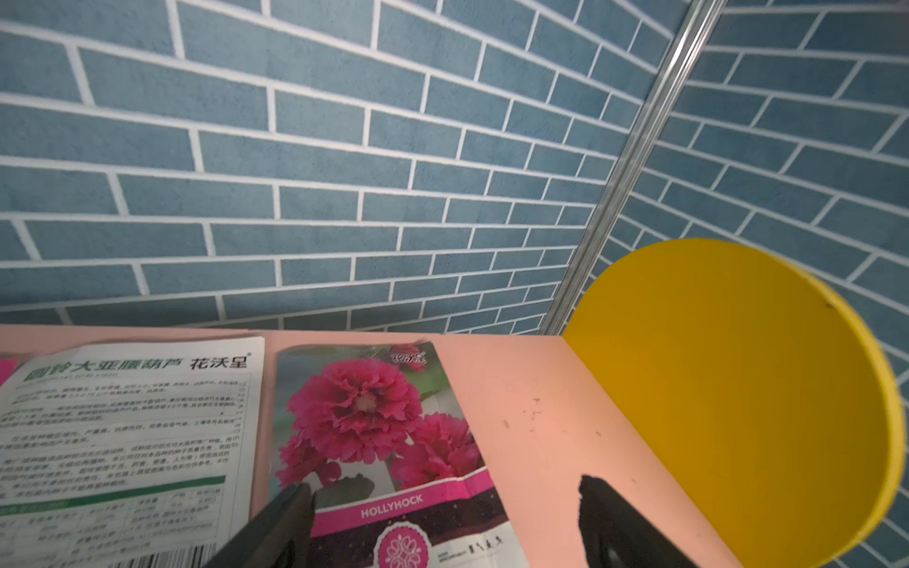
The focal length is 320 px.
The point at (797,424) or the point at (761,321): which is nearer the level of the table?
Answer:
It's the point at (797,424).
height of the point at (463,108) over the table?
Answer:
Its height is 15.0cm.
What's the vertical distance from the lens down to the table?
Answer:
It's 16.9cm up.
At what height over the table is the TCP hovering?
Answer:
I'd estimate 7.8cm.
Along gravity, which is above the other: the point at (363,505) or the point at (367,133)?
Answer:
The point at (367,133) is higher.
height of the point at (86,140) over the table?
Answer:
Its height is 6.5cm.
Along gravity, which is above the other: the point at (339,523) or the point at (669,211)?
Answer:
The point at (669,211) is higher.
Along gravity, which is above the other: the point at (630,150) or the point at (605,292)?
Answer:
The point at (630,150) is higher.
